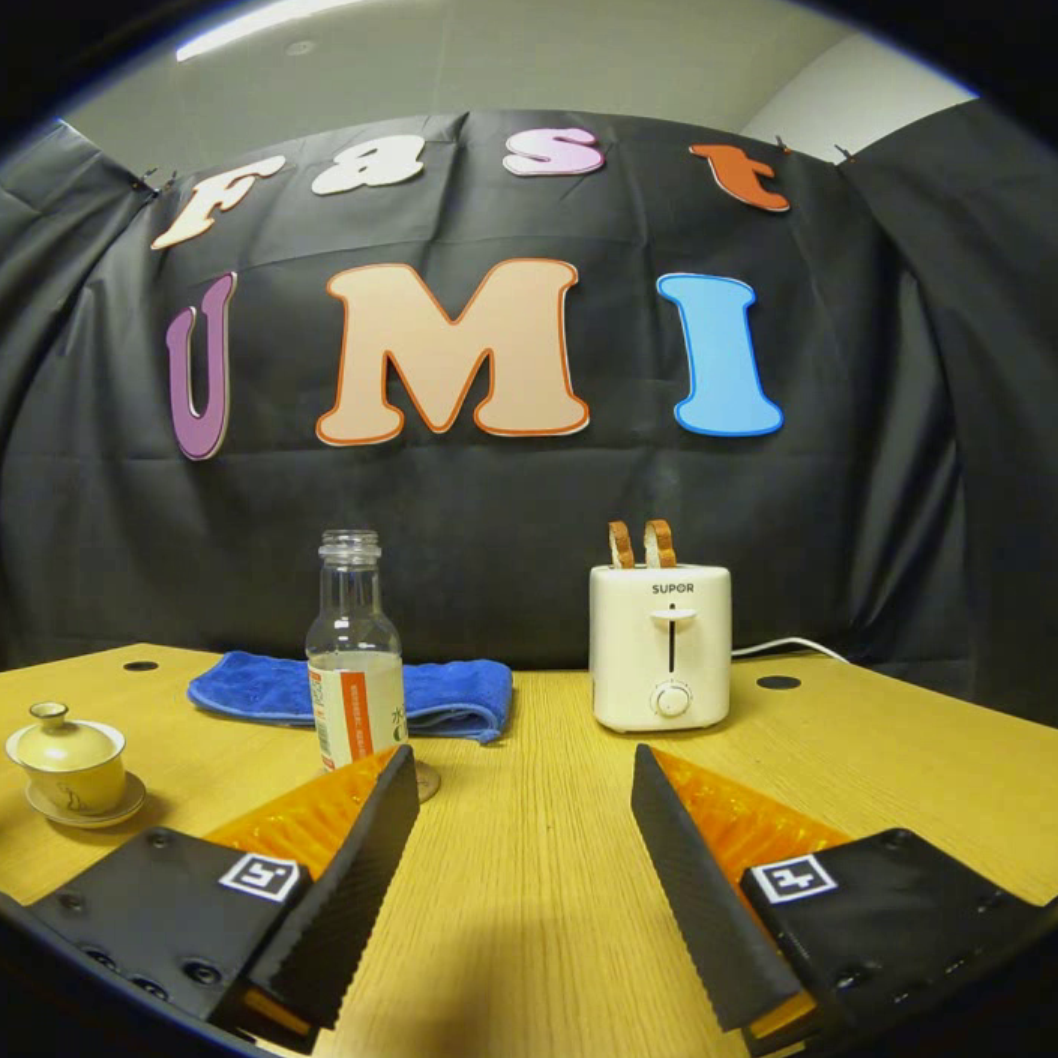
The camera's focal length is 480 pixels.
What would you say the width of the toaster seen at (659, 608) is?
~11.6 cm
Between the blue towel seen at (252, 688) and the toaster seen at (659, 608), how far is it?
~40.7 cm
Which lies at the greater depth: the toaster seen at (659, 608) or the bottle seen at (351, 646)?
The toaster
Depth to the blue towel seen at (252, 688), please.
~41.5 cm
